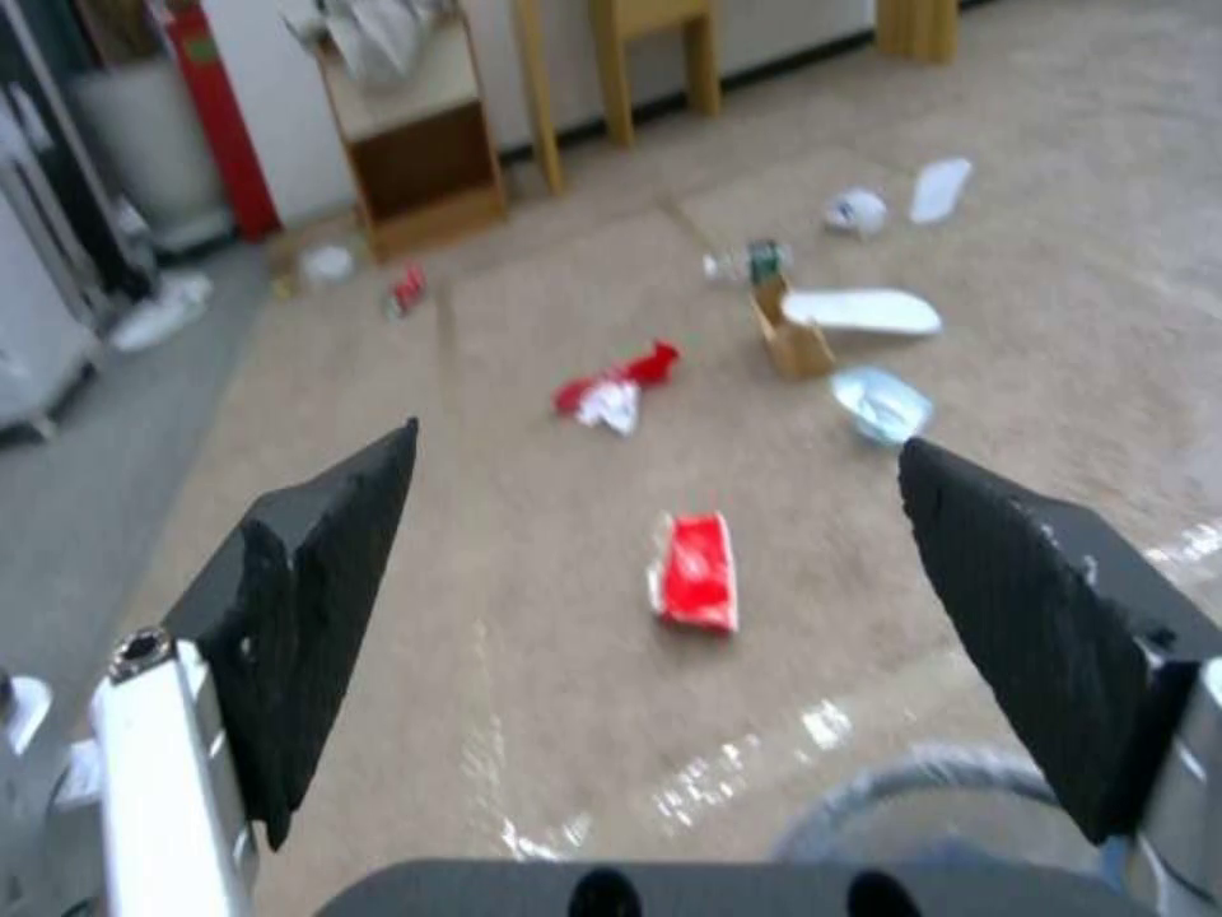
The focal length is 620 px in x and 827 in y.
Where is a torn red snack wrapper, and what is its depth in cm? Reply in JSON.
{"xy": [694, 583], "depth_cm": 73.0}
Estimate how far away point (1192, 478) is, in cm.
73.0
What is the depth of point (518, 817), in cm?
61.5
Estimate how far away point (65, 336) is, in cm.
154.7
